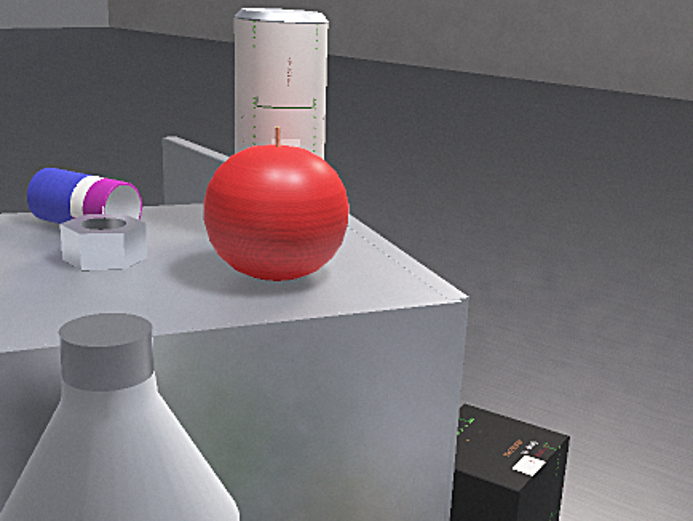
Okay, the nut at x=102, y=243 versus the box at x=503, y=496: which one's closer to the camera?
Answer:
the nut
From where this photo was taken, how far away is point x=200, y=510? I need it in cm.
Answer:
31 centimetres
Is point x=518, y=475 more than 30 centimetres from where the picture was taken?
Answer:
yes
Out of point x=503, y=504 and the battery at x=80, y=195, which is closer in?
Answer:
the battery at x=80, y=195
